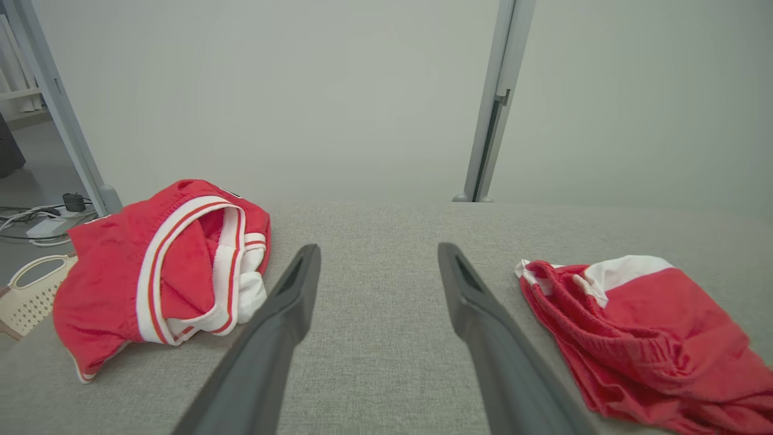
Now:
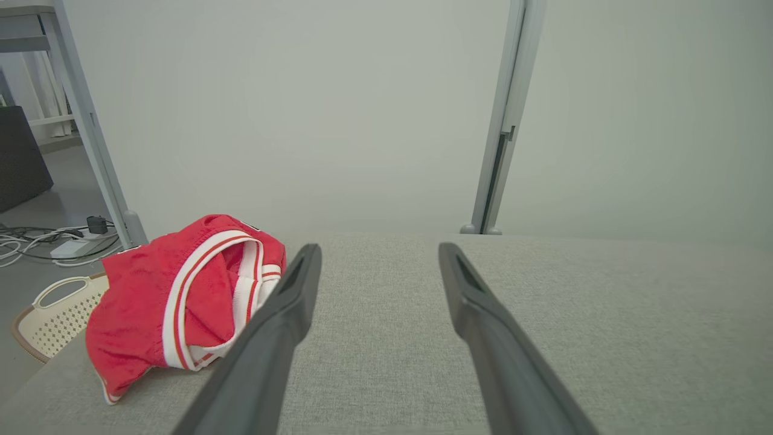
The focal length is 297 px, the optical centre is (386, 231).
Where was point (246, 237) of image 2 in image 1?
[225, 203]
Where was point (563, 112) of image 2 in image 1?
[560, 74]
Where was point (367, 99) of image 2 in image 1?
[354, 60]
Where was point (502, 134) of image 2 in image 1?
[497, 99]
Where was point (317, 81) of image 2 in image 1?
[300, 40]
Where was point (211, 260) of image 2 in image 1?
[187, 228]
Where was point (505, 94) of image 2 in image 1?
[500, 55]
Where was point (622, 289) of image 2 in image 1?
[619, 253]
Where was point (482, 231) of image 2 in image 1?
[474, 198]
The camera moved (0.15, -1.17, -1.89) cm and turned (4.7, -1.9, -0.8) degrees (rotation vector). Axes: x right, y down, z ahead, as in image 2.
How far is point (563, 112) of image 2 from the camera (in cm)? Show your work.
In image 1: (560, 74)
Lens distortion: small
With the camera's turn undone = (560, 74) rotated by (-4.7, 1.9, 0.8) degrees = (568, 104)
Parallax in y = 104 - 112 = -8 px, too small to triangulate
Estimated depth ~ 66.3 cm
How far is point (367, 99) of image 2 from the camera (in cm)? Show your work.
In image 1: (354, 60)
Lens distortion: small
With the camera's turn undone = (354, 60) rotated by (-4.7, 1.9, 0.8) degrees = (367, 91)
Parallax in y = 91 - 99 = -8 px, too small to triangulate
Estimated depth ~ 67.9 cm
